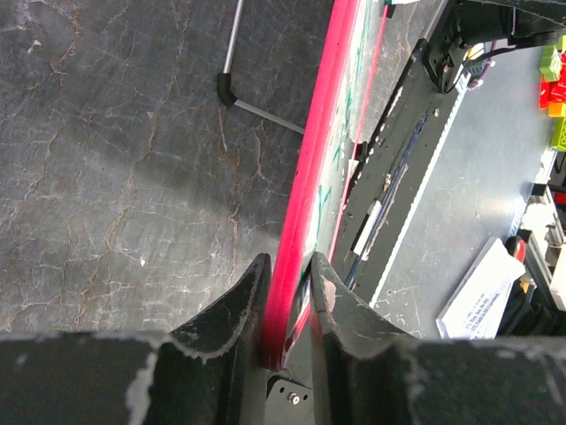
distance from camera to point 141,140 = 10.7 inches
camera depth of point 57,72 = 9.2 inches
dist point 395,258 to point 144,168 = 13.5 inches
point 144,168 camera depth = 10.9 inches
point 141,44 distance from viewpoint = 10.3 inches
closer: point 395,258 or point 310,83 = point 310,83
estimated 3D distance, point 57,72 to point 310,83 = 8.4 inches
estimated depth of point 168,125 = 11.1 inches
